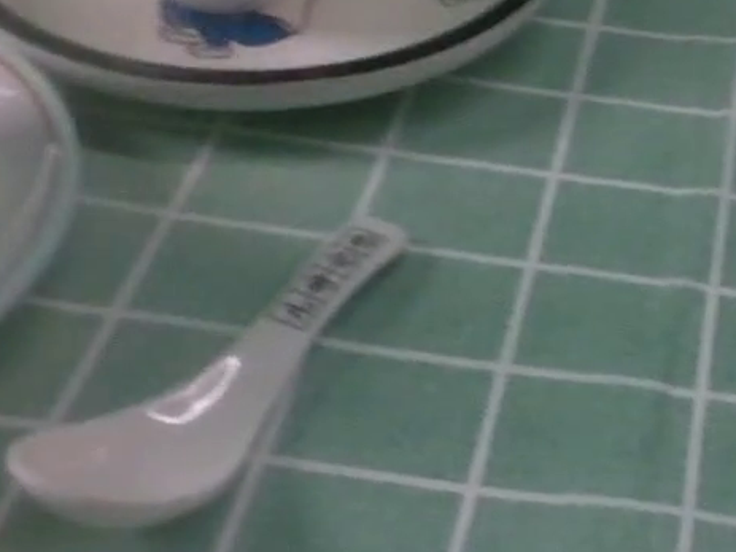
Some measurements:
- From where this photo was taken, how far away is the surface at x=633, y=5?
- The camera is 46.5 centimeters from the surface at x=633, y=5.
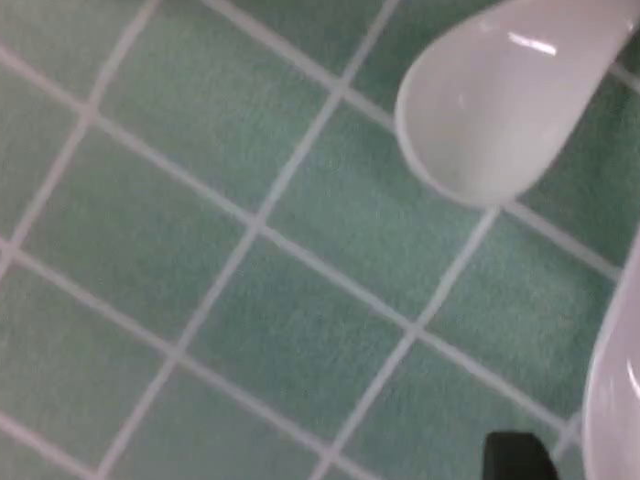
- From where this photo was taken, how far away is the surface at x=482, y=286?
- The camera is 20.7 centimeters from the surface at x=482, y=286.
